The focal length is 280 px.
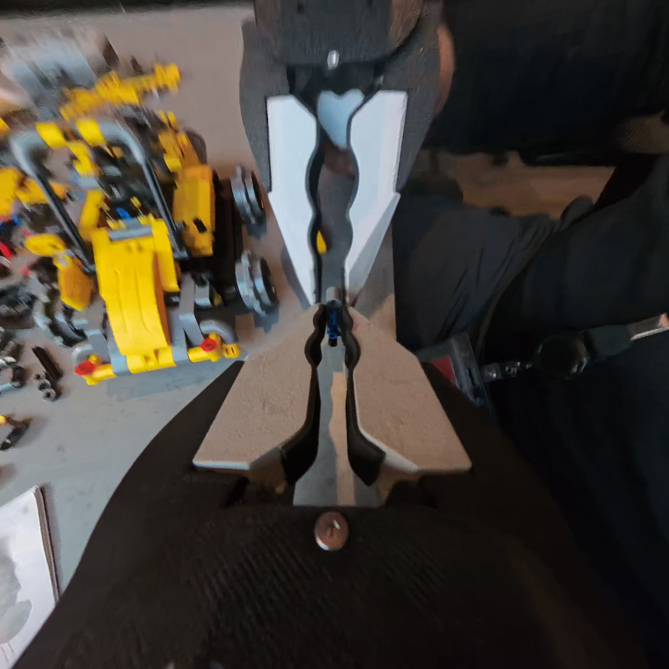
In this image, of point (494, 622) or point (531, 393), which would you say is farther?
point (531, 393)

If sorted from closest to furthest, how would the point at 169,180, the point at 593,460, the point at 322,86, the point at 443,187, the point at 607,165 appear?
the point at 322,86 → the point at 593,460 → the point at 169,180 → the point at 607,165 → the point at 443,187

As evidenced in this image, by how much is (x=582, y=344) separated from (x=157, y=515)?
0.21 metres

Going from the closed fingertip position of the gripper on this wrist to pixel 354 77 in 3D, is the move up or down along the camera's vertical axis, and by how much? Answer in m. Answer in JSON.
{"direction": "up", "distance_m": 0.105}

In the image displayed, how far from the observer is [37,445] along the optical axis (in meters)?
0.16

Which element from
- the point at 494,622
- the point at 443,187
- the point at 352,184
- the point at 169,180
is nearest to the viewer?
the point at 494,622

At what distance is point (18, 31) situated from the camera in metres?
0.39

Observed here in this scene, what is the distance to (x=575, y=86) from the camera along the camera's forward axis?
22.2 centimetres

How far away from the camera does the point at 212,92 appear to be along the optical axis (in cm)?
30.7

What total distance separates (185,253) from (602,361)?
240 mm

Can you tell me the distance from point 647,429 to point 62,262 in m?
0.31

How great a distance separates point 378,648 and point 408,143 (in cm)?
16.3

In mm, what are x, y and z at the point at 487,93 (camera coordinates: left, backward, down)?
(-122, -223, -192)

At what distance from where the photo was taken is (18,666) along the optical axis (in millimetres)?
39

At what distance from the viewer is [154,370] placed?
0.577 ft

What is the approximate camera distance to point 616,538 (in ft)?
0.50

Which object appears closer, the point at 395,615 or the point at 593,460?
the point at 395,615

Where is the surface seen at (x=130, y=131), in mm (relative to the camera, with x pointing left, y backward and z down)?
(90, -123, -89)

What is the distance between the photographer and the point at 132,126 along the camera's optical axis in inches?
5.01

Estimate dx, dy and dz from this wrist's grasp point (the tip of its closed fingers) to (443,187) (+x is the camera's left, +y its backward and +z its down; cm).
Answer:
(-22.0, -41.3, -28.2)

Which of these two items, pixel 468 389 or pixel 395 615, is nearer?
pixel 395 615

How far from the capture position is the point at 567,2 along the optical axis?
0.631 ft

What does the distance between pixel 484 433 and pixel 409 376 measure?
0.03m

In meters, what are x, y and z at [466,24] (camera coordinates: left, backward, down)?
(-0.092, -0.197, -0.218)

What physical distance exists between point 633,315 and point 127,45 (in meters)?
0.60

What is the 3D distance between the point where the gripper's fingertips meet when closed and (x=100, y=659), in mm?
132

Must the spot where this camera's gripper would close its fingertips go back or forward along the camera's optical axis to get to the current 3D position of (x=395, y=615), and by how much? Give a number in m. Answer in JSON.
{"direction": "back", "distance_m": 0.111}
